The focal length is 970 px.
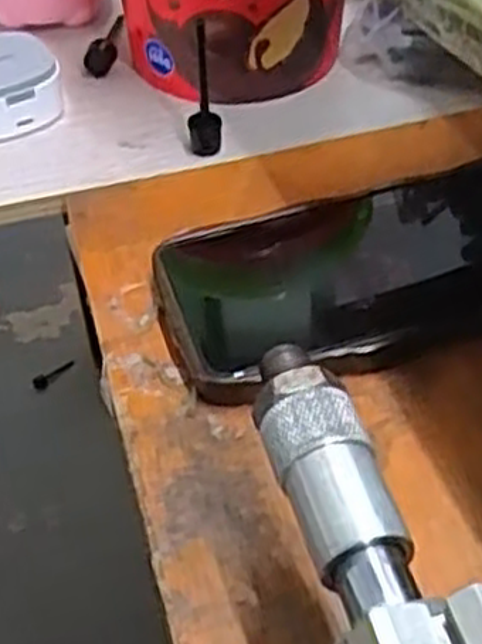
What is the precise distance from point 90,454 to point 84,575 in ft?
0.507

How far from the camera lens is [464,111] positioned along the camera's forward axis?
44.3cm

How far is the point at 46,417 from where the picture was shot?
4.123 feet

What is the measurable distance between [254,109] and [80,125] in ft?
0.275

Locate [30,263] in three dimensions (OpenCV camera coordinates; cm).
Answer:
(-30.1, -8.4, 138.1)

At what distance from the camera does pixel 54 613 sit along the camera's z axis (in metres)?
1.100

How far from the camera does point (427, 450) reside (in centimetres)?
31.7

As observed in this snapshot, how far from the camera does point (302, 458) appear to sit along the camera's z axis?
0.226 meters

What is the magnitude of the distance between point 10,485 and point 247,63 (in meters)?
0.857

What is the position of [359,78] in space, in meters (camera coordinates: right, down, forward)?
(0.058, -0.119, 0.470)

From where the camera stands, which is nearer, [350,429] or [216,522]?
[350,429]

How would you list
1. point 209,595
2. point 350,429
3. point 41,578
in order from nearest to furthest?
point 350,429 → point 209,595 → point 41,578

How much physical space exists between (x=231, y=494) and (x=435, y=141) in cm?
20.0

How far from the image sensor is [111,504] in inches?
45.64

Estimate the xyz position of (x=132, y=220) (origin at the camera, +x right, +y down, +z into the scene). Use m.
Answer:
(-0.045, -0.042, 0.400)

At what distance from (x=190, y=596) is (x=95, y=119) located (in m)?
0.254

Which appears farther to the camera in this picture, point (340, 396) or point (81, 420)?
point (81, 420)

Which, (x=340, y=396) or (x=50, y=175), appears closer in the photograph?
(x=340, y=396)

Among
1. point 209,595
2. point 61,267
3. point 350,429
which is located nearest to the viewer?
point 350,429

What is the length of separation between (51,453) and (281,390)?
1.030 metres

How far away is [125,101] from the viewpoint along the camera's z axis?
469mm

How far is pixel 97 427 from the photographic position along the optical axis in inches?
48.84

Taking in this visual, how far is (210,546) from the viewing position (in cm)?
29.3
